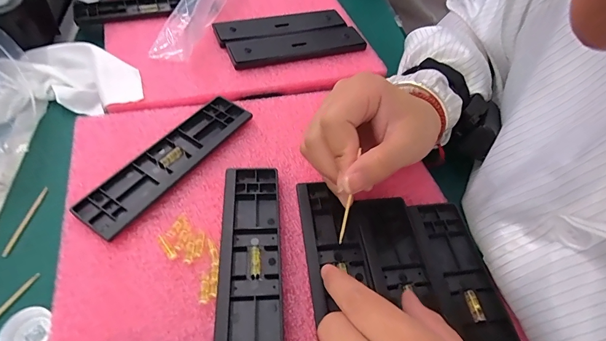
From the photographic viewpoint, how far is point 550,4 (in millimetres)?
257

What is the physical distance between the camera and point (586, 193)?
0.205 m

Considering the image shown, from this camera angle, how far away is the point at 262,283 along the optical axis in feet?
0.799

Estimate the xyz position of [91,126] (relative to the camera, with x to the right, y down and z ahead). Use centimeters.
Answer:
(-18.5, -3.9, 31.4)

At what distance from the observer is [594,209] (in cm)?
20.2

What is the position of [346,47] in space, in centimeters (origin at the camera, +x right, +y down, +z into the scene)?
(5.1, -14.4, 41.6)

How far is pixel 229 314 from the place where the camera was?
22.8 cm

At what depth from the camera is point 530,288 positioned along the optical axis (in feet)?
0.737

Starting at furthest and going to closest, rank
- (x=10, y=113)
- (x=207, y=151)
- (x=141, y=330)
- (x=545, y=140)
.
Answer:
1. (x=10, y=113)
2. (x=207, y=151)
3. (x=545, y=140)
4. (x=141, y=330)

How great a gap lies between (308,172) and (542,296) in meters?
0.184

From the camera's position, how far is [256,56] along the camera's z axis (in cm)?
38.7

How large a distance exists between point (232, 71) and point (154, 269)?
0.221 m

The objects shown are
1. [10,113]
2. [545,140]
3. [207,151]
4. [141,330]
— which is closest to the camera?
[141,330]

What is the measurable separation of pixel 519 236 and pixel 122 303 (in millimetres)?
263

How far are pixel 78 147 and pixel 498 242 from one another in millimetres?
332

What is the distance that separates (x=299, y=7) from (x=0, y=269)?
1.346 ft

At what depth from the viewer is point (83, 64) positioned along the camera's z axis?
37.5cm

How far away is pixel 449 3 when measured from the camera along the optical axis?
41.9 cm

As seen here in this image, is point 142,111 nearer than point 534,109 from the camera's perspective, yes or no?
No

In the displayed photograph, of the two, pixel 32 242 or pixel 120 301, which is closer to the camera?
pixel 120 301

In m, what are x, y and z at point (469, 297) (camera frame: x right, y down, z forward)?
(0.115, 0.088, 0.248)

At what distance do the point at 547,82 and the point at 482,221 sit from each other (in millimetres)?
108

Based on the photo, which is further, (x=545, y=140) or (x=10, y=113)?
(x=10, y=113)
